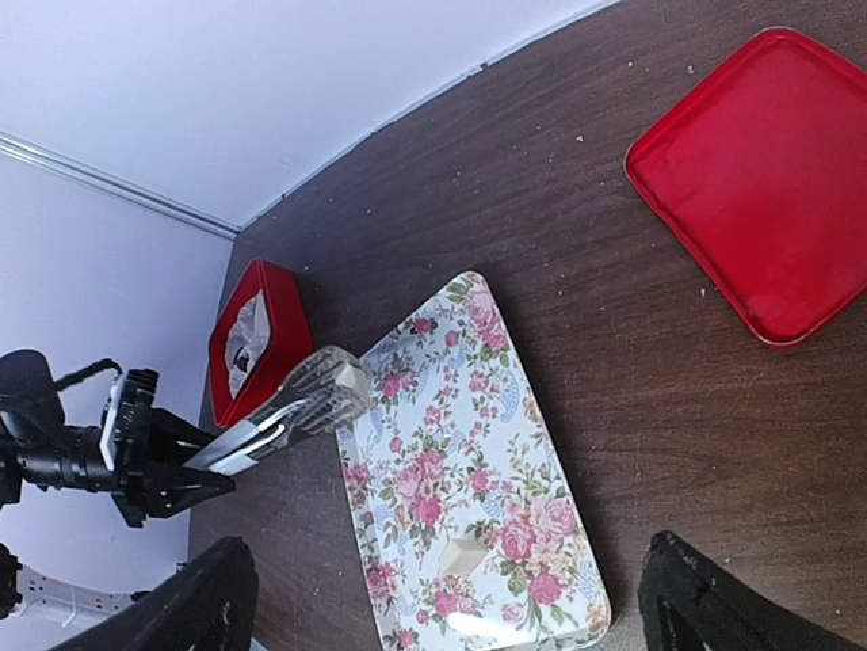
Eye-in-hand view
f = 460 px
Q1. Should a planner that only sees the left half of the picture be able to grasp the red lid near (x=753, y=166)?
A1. no

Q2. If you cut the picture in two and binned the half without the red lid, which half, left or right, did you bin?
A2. left

